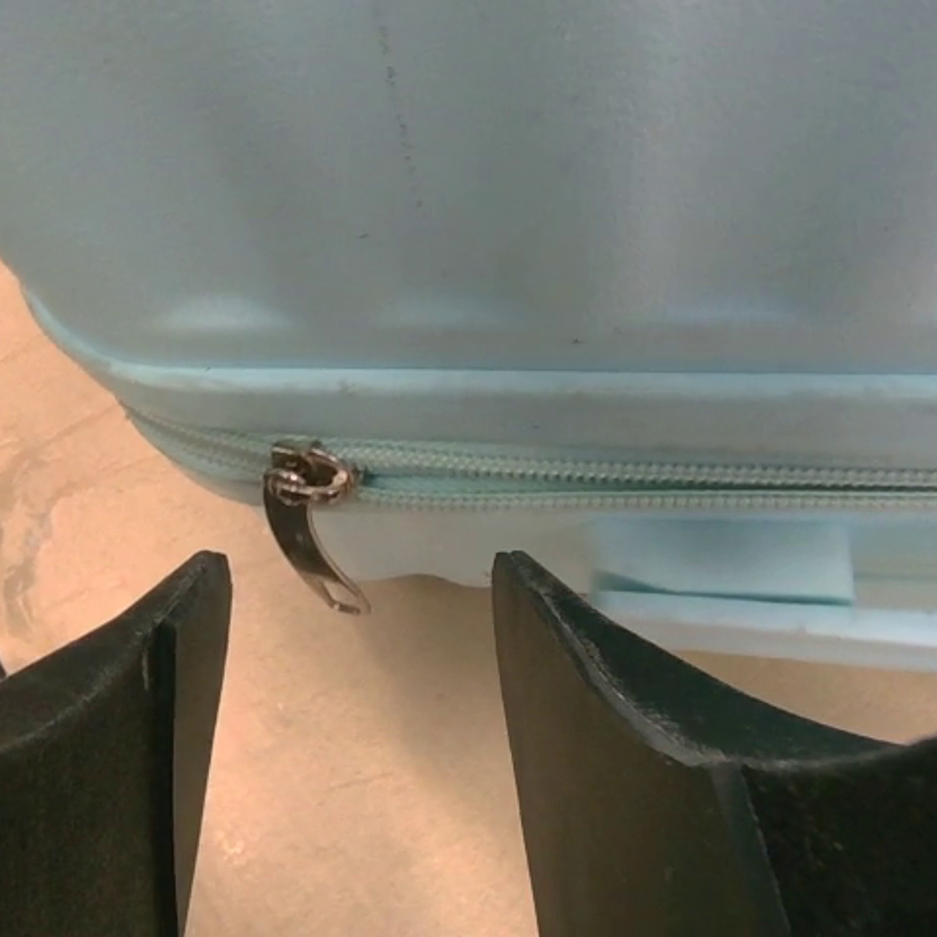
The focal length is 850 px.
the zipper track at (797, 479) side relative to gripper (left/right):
right
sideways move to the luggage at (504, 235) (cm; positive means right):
1.6
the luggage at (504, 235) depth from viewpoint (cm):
8.8
